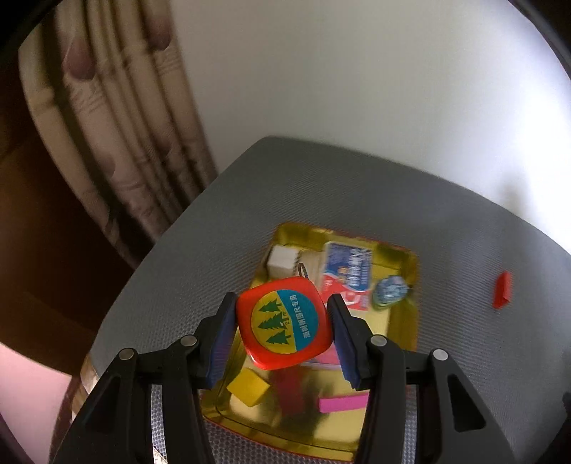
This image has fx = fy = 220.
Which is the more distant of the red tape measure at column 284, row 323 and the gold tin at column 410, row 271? That would be the gold tin.
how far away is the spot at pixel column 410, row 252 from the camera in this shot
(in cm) About 23.8 centimeters.
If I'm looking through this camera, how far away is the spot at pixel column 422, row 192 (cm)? 36.1 centimeters, roughly.
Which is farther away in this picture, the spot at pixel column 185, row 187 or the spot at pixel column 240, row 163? Probably the spot at pixel column 185, row 187.
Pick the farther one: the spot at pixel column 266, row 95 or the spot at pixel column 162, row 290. The spot at pixel column 266, row 95 is the more distant one.
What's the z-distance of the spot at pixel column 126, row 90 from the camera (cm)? Roughly 36.2 centimeters from the viewpoint.
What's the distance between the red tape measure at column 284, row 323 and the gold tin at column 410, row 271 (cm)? Around 20.7 centimeters, point to point.
